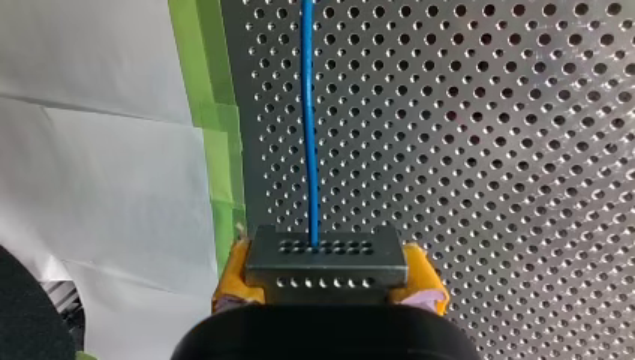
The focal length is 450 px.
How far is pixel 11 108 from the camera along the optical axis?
0.52 metres

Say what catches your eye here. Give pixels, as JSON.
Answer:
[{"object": "small grey connector block", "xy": [327, 257]}]

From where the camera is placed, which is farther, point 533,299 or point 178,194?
point 178,194

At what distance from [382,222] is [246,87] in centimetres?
18.1

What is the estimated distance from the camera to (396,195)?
42.4 centimetres

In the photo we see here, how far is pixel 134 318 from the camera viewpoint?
650 millimetres

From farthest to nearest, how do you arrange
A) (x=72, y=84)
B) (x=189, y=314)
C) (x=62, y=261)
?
1. (x=62, y=261)
2. (x=189, y=314)
3. (x=72, y=84)

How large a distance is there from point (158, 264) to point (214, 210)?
14.3 cm

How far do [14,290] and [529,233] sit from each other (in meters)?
0.66

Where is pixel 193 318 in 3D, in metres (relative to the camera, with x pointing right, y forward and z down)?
(-0.166, 0.597, 0.166)

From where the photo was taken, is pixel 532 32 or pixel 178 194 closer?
pixel 532 32

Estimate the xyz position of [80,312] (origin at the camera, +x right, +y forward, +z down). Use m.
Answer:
(-0.380, 0.720, 0.191)

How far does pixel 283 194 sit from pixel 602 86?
28.4 centimetres

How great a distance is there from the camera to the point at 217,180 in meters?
0.47

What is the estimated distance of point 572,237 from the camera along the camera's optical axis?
15.36 inches

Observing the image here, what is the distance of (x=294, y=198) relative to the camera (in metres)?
0.45

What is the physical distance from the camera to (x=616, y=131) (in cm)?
34.1

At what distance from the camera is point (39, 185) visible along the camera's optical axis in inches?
22.60
